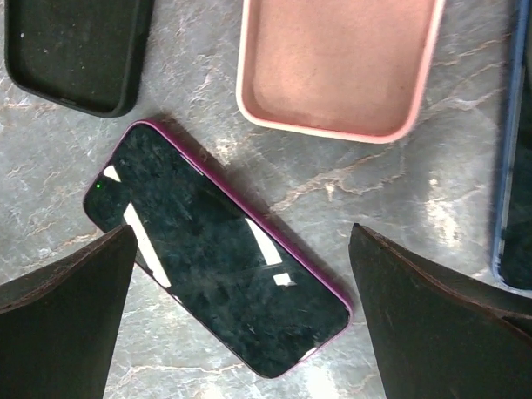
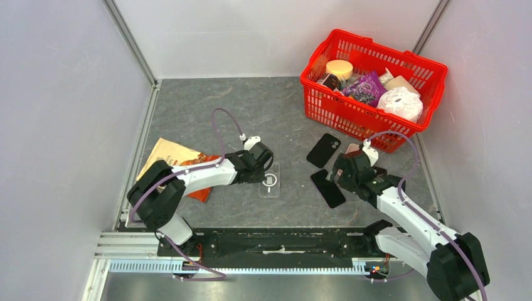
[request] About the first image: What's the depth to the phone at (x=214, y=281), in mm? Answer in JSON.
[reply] {"value_mm": 197}
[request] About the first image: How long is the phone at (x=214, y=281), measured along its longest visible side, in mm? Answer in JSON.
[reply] {"value_mm": 145}
